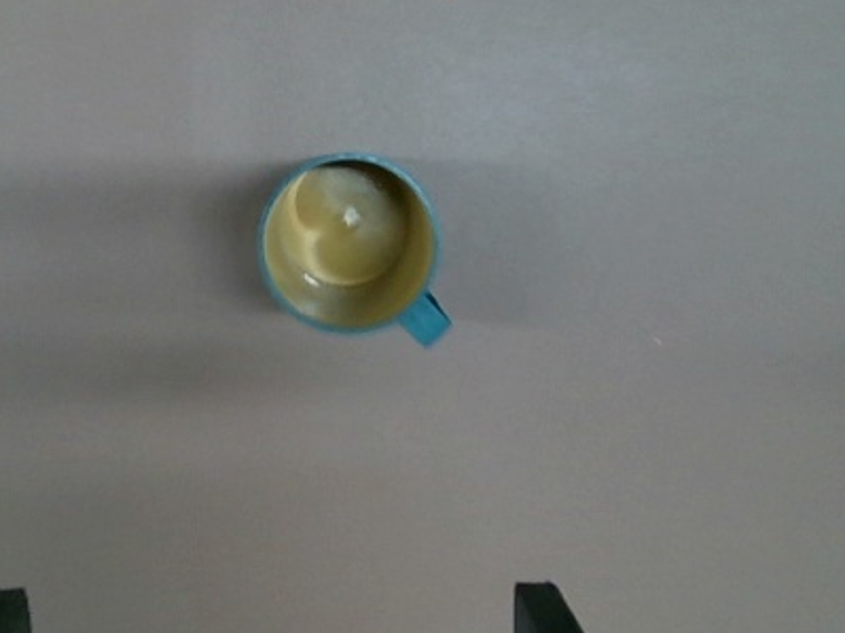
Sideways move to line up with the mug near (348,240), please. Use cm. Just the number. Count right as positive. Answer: 2.6
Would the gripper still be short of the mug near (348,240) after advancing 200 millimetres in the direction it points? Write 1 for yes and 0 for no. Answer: 1
